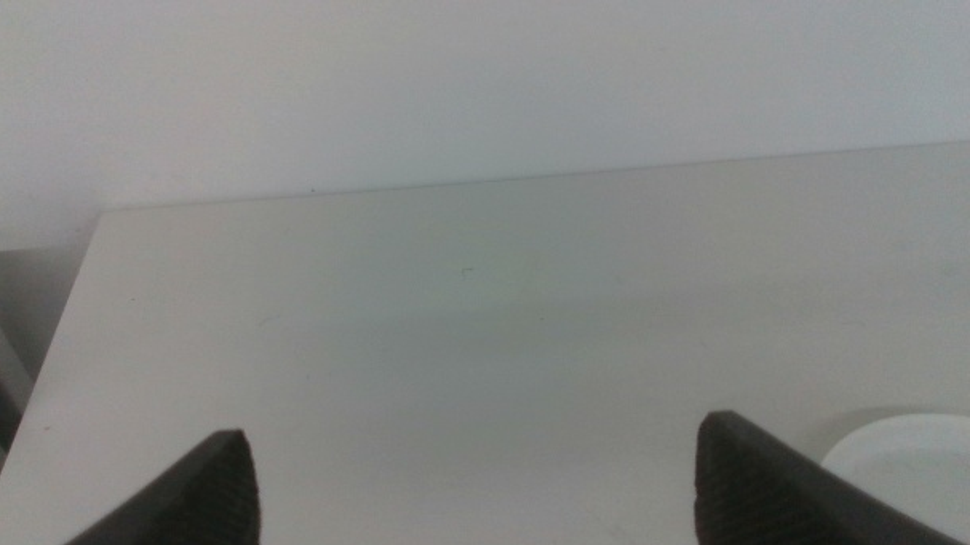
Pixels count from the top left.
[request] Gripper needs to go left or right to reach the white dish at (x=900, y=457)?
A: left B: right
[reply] B
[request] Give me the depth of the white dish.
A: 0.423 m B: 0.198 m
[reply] A
